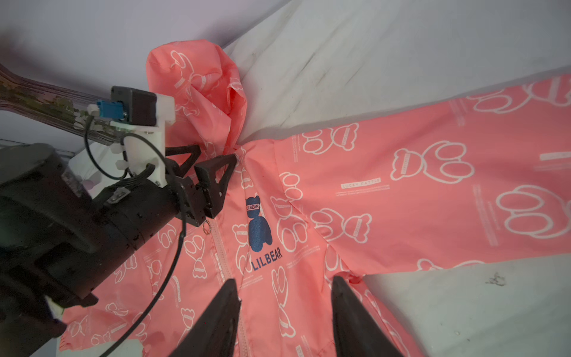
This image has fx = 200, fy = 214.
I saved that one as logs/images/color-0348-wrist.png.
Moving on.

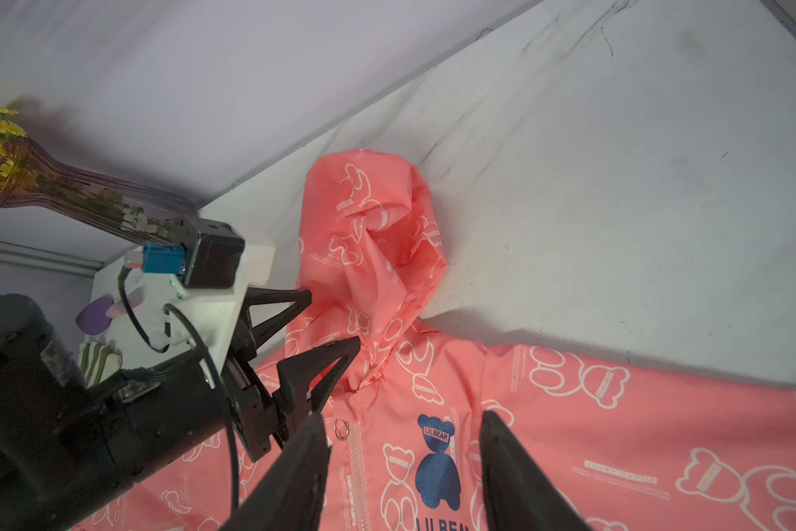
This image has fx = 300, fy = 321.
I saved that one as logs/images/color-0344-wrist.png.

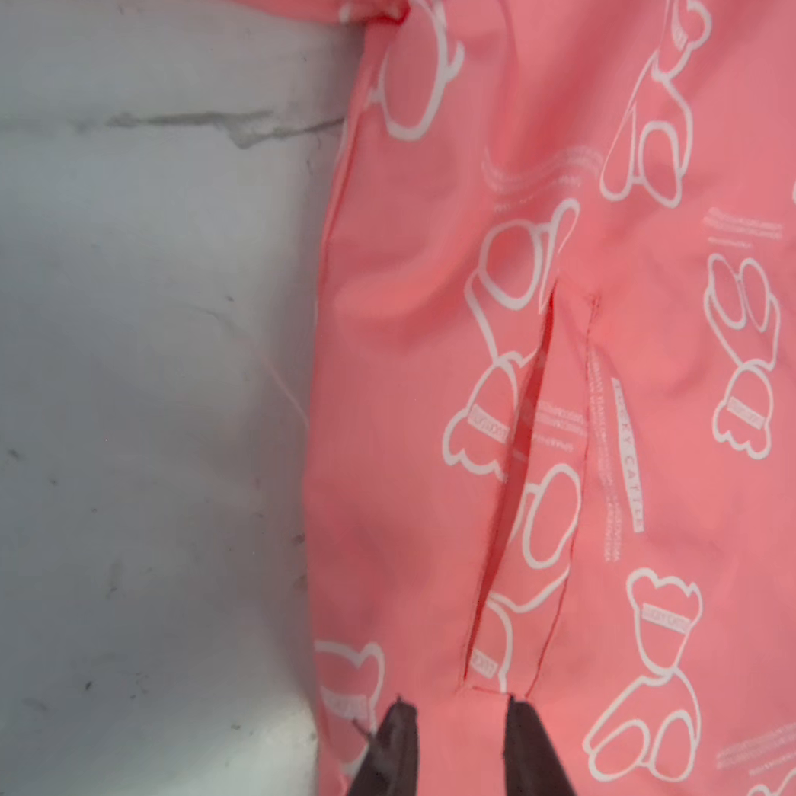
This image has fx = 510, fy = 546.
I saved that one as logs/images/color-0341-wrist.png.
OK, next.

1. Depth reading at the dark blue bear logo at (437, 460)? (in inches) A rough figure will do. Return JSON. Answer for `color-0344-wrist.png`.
{"estimate_in": 11}
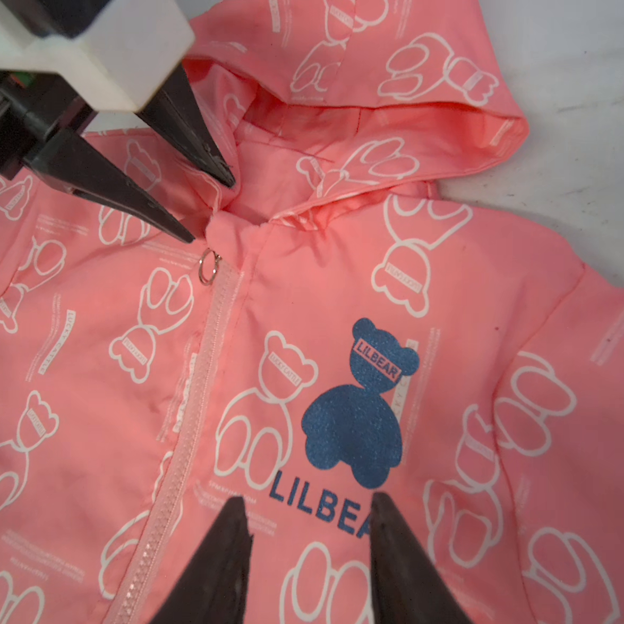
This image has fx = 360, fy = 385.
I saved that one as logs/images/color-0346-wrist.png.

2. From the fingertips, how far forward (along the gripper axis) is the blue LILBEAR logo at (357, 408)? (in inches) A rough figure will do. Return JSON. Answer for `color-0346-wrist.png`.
{"estimate_in": 3}
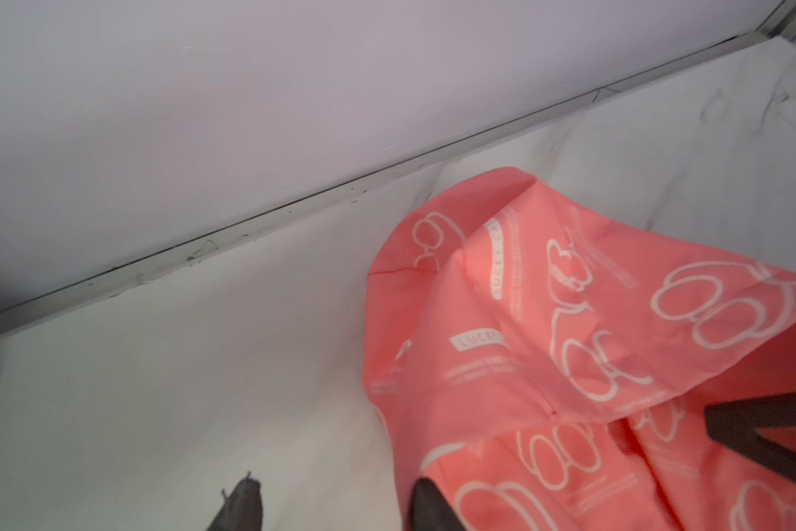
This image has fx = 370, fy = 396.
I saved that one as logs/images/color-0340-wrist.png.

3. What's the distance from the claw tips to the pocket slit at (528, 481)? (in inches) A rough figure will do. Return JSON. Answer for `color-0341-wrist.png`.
{"estimate_in": 2}
